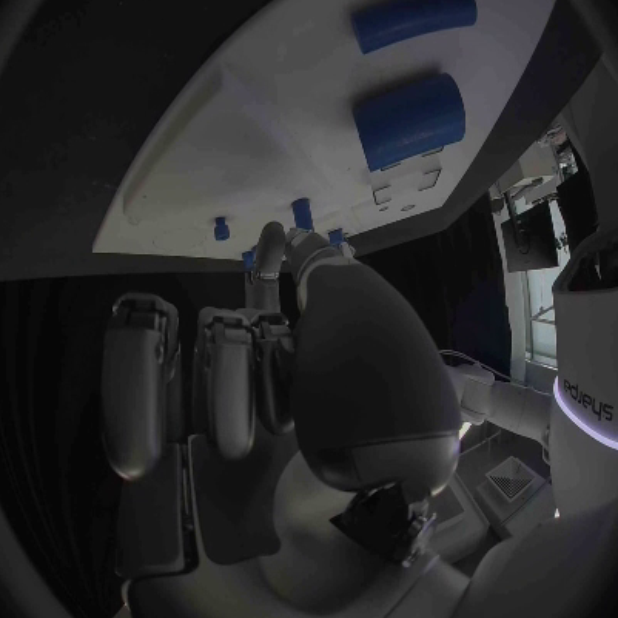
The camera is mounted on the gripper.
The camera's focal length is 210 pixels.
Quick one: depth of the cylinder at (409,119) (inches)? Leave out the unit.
3.2
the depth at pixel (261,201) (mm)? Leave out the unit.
155
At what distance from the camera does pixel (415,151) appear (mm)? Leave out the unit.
95
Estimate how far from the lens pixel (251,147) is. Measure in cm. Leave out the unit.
9.5
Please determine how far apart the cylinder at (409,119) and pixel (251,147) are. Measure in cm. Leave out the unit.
8.5
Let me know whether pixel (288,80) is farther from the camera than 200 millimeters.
No
